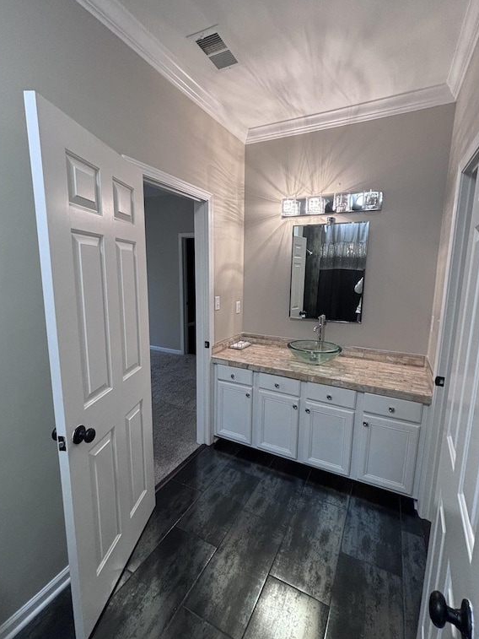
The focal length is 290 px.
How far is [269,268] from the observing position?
2.80 m

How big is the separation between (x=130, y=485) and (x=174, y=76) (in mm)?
2459

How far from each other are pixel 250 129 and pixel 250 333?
188 cm

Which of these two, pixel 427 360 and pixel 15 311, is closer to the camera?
pixel 15 311

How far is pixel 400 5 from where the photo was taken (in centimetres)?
137

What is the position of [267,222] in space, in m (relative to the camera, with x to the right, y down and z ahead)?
(0.27, -0.91, 2.74)

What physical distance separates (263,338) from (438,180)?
1889mm

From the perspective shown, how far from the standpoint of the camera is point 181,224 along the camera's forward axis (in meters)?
5.07

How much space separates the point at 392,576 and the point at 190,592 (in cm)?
105

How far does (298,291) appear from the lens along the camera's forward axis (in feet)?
8.78

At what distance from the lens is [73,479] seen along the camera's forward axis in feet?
3.72

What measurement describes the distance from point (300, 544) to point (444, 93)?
9.98 ft

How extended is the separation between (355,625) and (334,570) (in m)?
0.24

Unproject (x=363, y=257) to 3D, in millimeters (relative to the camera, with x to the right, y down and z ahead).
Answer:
(1018, -515, 2383)

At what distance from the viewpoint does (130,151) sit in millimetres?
1639

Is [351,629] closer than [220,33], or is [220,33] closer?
[351,629]

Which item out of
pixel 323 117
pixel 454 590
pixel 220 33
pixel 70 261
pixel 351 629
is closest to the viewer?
pixel 454 590

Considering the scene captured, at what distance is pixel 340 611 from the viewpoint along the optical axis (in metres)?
1.36

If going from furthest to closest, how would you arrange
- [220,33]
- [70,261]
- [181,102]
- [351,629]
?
[181,102], [220,33], [351,629], [70,261]

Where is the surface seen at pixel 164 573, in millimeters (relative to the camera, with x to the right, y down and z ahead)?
(-389, 1313, 1530)

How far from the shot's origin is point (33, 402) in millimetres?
1287

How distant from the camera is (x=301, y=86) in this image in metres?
2.00

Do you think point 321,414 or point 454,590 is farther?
point 321,414
